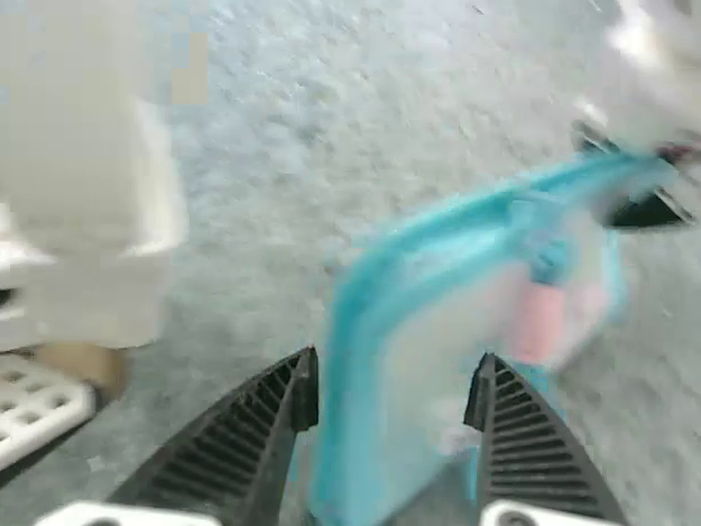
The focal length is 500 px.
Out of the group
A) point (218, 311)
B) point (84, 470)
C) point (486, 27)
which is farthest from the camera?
point (486, 27)

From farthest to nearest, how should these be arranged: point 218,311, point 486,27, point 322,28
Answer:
1. point 486,27
2. point 322,28
3. point 218,311

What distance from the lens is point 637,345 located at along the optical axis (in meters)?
0.297

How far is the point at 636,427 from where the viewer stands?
0.269 meters

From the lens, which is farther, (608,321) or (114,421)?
(608,321)

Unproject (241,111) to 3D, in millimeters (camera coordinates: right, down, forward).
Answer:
(-58, -81, 275)

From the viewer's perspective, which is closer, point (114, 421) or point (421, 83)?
point (114, 421)

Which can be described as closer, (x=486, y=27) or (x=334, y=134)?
(x=334, y=134)

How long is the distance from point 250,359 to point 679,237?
322 millimetres

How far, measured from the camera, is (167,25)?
0.950ft

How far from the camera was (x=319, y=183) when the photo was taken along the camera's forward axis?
27.0cm

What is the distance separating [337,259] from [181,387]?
0.094 meters

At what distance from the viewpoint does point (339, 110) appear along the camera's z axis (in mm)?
301

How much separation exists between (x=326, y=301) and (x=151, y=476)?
158 mm

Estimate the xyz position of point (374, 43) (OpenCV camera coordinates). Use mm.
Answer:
(16, -148, 342)

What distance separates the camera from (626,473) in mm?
253

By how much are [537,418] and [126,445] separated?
5.96 inches

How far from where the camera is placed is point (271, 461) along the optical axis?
9.4 cm

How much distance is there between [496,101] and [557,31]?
13.9 cm

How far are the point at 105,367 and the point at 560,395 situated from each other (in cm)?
21.4

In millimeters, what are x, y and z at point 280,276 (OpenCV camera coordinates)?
(-33, 6, 238)

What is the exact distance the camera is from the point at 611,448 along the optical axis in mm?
257

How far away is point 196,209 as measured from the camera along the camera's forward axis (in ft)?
0.786
